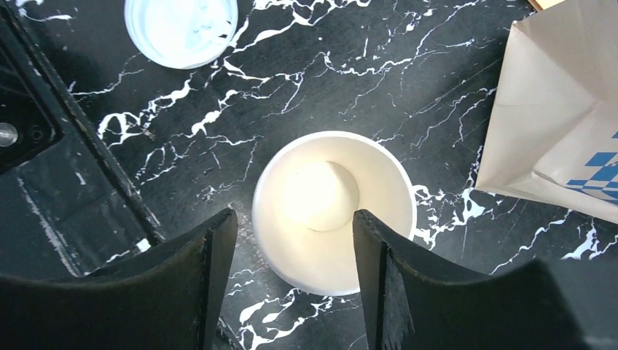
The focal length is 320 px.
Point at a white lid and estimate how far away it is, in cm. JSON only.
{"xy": [181, 29], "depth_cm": 26.8}
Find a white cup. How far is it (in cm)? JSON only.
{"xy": [333, 175], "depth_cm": 24.1}
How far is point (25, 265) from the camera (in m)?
0.27
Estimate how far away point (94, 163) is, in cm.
27.3
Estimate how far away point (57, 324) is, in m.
0.05
